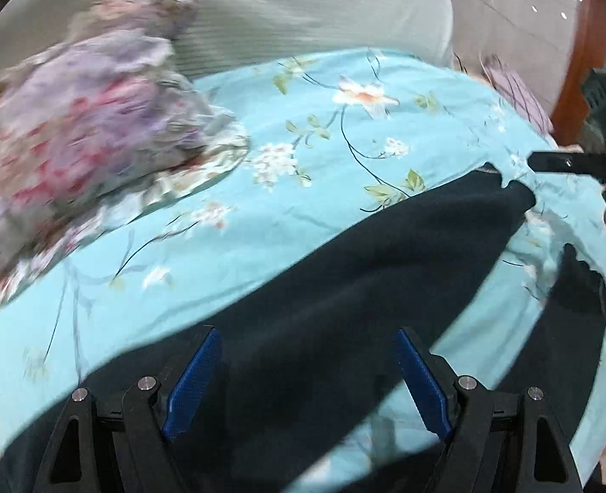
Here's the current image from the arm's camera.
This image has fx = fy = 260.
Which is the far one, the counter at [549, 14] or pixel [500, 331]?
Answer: Not in the image.
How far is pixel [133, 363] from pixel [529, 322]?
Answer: ~32.7 centimeters.
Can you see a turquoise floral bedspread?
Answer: Yes.
